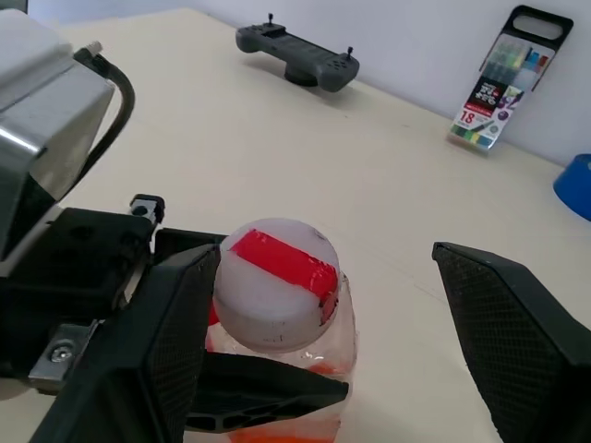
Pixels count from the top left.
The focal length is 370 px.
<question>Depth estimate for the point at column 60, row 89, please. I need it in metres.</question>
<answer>0.084</answer>
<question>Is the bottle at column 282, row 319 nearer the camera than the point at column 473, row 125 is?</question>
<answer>yes</answer>
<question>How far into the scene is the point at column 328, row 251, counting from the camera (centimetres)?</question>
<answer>11.1</answer>
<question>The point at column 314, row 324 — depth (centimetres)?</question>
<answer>10.3</answer>
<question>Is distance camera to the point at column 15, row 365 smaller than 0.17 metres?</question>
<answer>yes</answer>
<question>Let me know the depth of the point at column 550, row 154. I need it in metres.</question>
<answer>0.572</answer>
